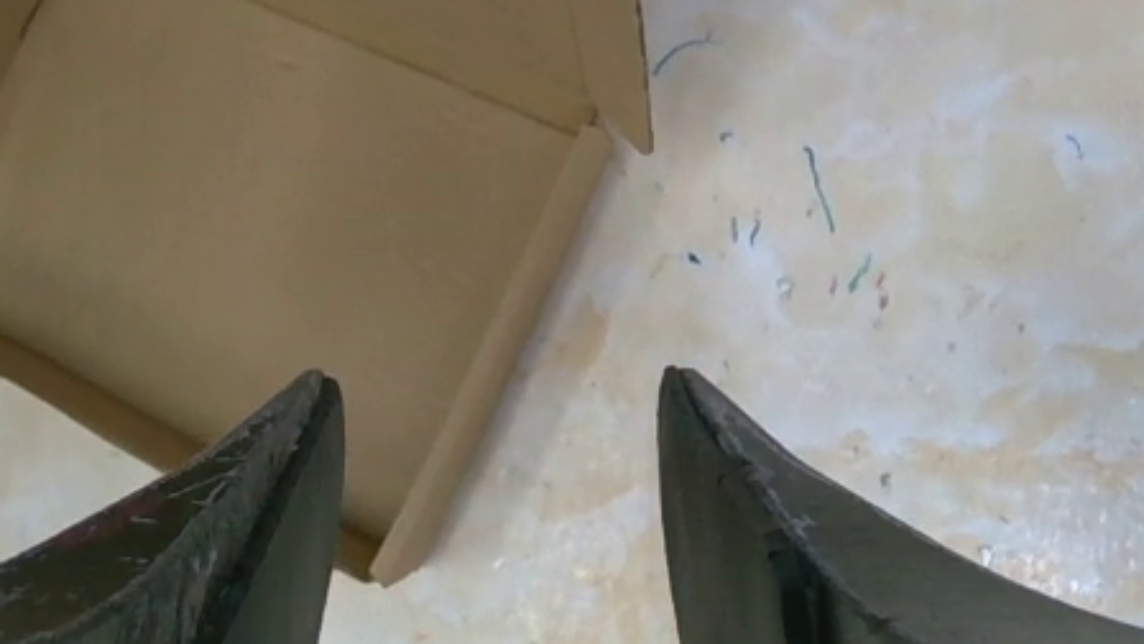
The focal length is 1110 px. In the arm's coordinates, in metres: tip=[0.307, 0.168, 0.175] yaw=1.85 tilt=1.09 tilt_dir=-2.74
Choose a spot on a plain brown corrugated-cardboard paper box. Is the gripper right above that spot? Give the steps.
Plain brown corrugated-cardboard paper box: at (238, 162)
Spot straight below the gripper: (639, 432)
Error right in the image ≈ -0.121 m
Error up in the image ≈ 0.083 m
Image right, in the arm's axes = (cos(yaw), sin(yaw)) = (cos(1.85), sin(1.85)) = (-0.276, 0.961)
Image up, in the arm's axes = (-sin(yaw), cos(yaw)) = (-0.961, -0.276)
Move = error right × image right + error up × image up = -0.121 × (-0.276, 0.961) + 0.083 × (-0.961, -0.276) = (-0.046, -0.139) m
Goal = tip + move = (0.307, 0.168) + (-0.046, -0.139) = (0.261, 0.029) m
Length of the move = √((-0.046)² + (-0.139)²) = 0.146 m
Lined up (within 0.02 m)? 0.146 ≥ 0.02, so no
